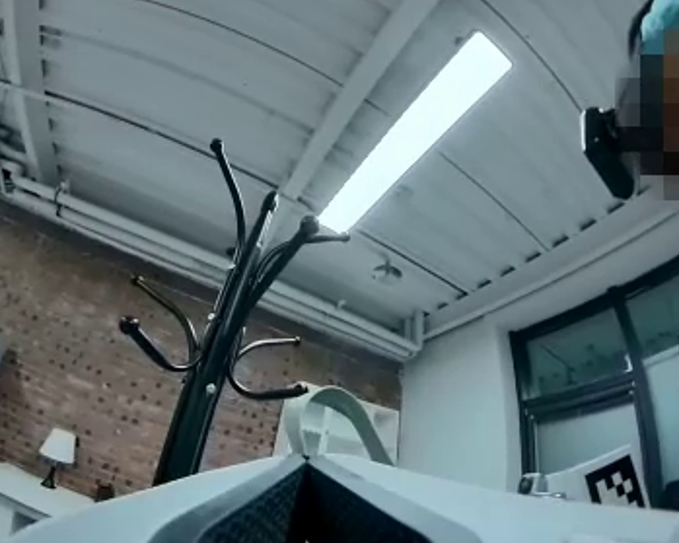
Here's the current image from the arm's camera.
Q: Let me know the depth of the point at (x=438, y=137).
A: 125 centimetres
Q: I want the one farther from the camera, the point at (x=321, y=345) or the point at (x=325, y=47).
A: the point at (x=321, y=345)
Q: If I'm looking through this camera, how far away is the point at (x=142, y=471)?
A: 142 centimetres
Q: What is the Euclidean distance between the point at (x=438, y=137) and the point at (x=321, y=345)?
A: 203 centimetres
Q: Depth of the point at (x=214, y=108) from the viewer?
A: 156 centimetres
Q: Depth of the point at (x=213, y=160) minus depth of the point at (x=296, y=111)?
A: 28 centimetres
Q: How far is the point at (x=325, y=47) from the point at (x=213, y=160)?
A: 102 centimetres
Q: Give the 3D distance separating the point at (x=142, y=471) and the point at (x=296, y=111).
A: 248 centimetres
